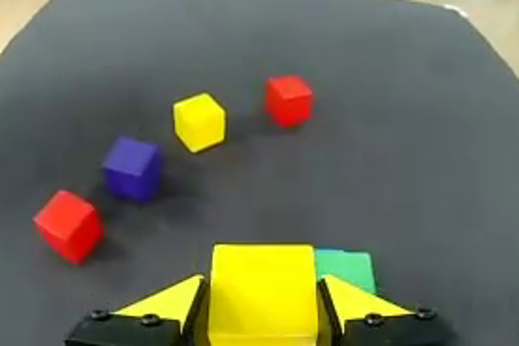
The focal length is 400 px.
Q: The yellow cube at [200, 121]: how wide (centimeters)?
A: Roughly 4.3 cm.
